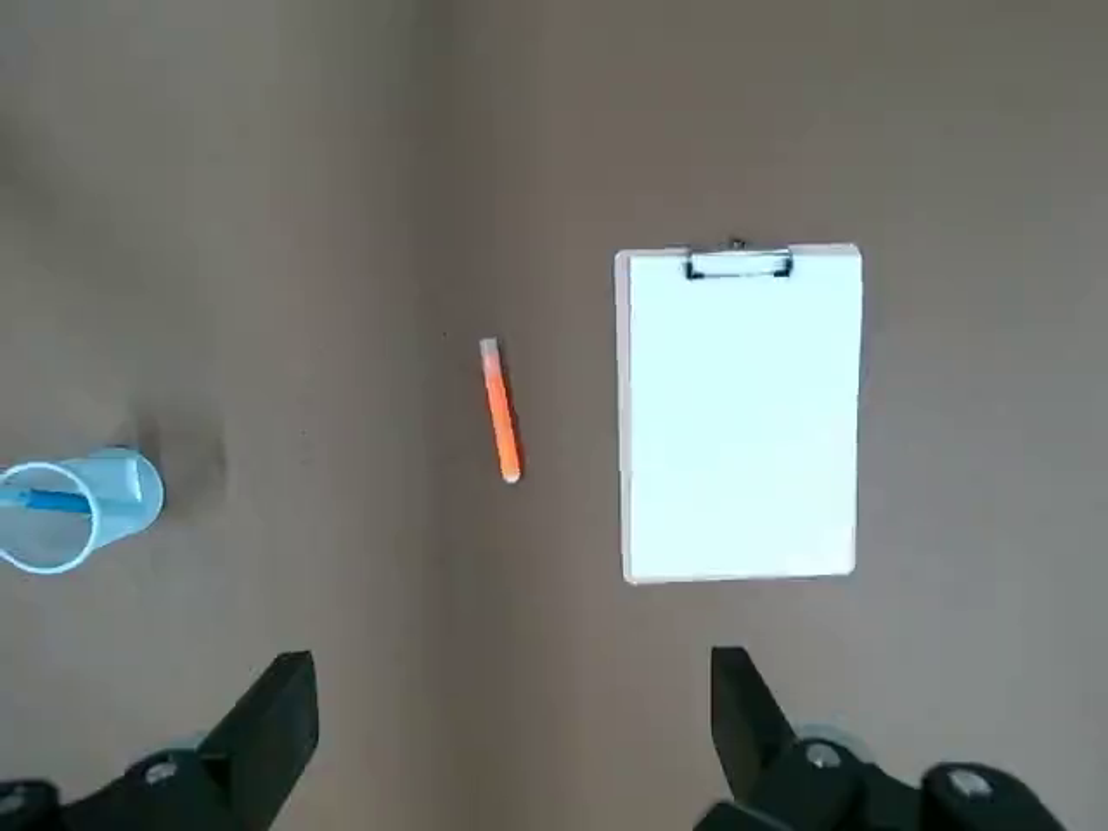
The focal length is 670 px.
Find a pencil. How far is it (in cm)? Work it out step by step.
Position in the image: (502, 409)
Edge pixels: (486, 338), (513, 482)
Size in pixels = √((513 − 486)² + (482 − 338)²) = 147 px
Physical size ≈ 13.4 cm
Distance from the camera = focal length × physical size ÷ size in pixels = 670 × 13.4 ÷ 147 = 61.1 cm
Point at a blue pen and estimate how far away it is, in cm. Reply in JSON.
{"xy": [47, 502], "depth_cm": 52.9}
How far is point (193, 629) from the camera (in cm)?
63.1
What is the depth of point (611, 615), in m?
0.64
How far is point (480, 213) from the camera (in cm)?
59.4
